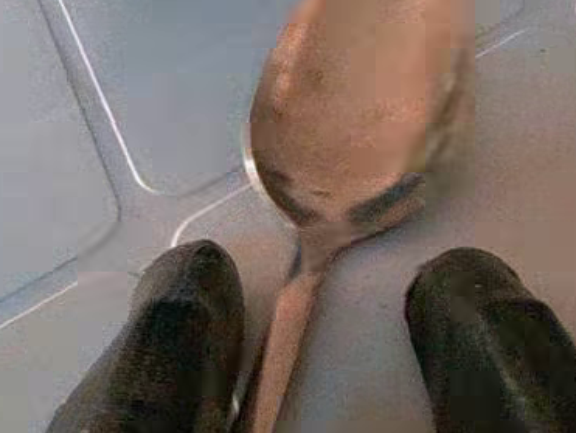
- distance from camera to the spot at (188, 256)? Tell me briefly.
- I'd estimate 10.1 cm.
- Does the spot at (201, 363) fall at a range of less than 5 cm from the camera?
- No
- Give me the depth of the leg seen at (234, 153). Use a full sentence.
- I'd need a view that shows the leg, and this one doesn't.
